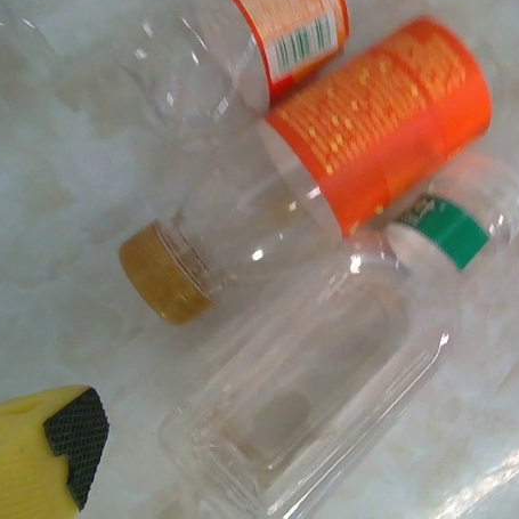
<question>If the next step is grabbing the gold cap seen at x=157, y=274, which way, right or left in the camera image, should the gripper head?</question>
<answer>left</answer>
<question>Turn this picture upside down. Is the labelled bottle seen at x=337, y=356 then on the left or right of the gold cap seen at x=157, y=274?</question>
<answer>left</answer>
